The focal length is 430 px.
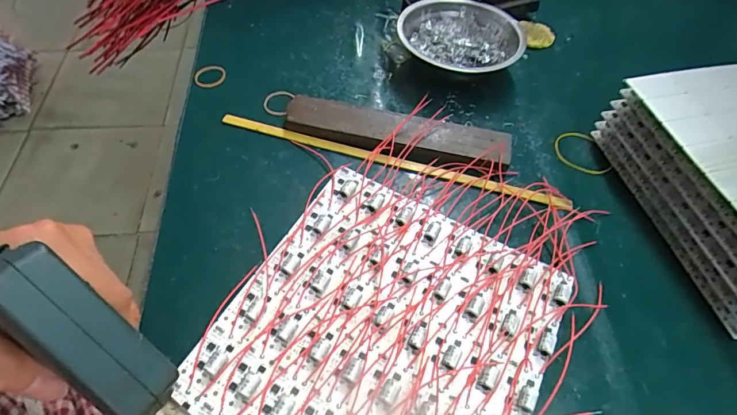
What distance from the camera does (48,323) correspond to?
0.160 meters

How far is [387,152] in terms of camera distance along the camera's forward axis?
14.99 inches

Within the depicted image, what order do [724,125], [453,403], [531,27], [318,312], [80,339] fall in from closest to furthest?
[80,339]
[453,403]
[318,312]
[724,125]
[531,27]

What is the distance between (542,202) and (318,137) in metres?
0.204

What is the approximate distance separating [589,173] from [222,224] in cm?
32.3

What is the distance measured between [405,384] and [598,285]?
0.551ft

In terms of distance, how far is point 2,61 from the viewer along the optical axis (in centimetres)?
135.7

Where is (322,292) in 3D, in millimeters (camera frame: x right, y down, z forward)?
(-33, 61, 303)

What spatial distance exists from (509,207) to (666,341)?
0.144 meters

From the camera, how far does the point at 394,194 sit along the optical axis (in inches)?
14.15

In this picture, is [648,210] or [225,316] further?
[648,210]

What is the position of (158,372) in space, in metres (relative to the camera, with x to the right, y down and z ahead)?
(-0.087, 0.068, 0.177)

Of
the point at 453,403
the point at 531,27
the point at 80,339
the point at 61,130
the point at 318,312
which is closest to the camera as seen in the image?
the point at 80,339

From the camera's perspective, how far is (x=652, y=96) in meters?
0.349

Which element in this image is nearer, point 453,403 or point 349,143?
point 453,403

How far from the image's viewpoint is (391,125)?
1.265 feet

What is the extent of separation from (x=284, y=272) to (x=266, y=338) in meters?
0.047

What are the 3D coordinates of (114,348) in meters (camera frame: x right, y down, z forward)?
(-0.101, 0.056, 0.170)

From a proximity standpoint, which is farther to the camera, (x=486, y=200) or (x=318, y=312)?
(x=486, y=200)

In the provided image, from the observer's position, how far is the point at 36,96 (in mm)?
1510

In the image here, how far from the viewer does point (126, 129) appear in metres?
1.363

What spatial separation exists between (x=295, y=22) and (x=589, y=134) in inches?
14.52

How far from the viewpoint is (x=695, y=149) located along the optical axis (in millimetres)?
316
